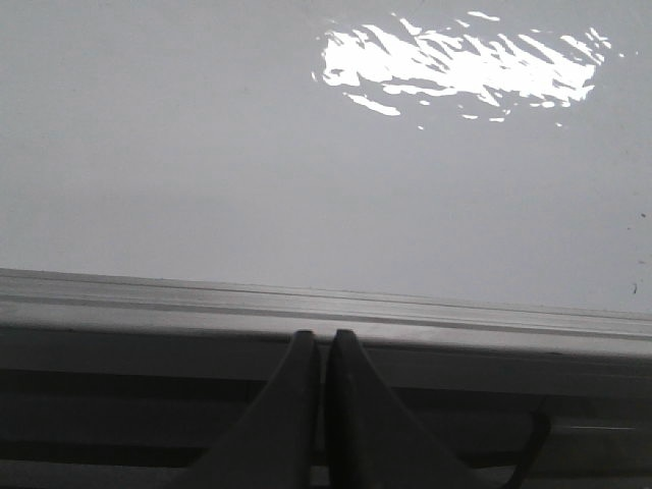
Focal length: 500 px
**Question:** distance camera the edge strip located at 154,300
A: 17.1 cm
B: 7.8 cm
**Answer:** A

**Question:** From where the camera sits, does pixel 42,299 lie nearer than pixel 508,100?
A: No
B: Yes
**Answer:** B

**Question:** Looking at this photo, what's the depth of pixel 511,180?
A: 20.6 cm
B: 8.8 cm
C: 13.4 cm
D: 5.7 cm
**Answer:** A

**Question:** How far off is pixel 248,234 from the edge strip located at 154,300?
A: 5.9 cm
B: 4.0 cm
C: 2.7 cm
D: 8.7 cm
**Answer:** B

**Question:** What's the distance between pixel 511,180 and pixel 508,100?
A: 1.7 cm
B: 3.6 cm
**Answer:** B

